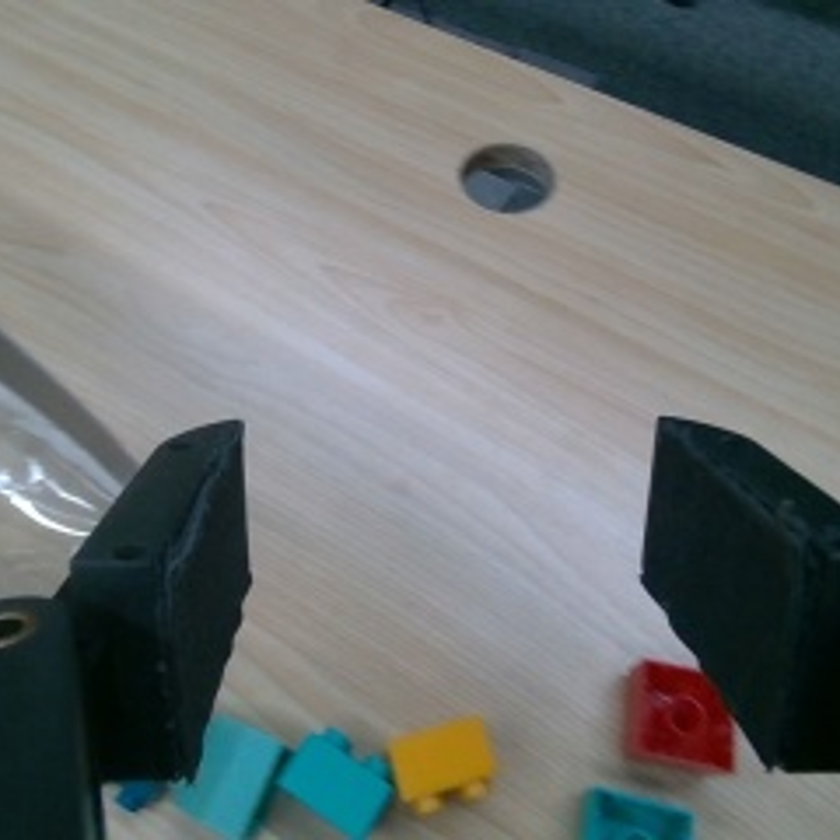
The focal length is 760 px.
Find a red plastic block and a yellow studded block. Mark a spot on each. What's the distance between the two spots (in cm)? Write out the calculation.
Red plastic block: at (680, 726), depth: about 25.5 cm
Yellow studded block: at (442, 764), depth: about 23.7 cm
Gap across the image: about 8.2 cm
Depth gap = 25.5 - 23.7 = 1.8 cm
Distance = sqrt(gap across the image^2 + depth gap^2) = sqrt(8.2^2 + 1.8^2) = 8.4 cm
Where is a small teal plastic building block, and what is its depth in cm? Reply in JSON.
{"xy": [337, 782], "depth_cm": 23.5}
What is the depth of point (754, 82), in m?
1.354
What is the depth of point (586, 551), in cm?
30.1
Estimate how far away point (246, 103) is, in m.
0.422
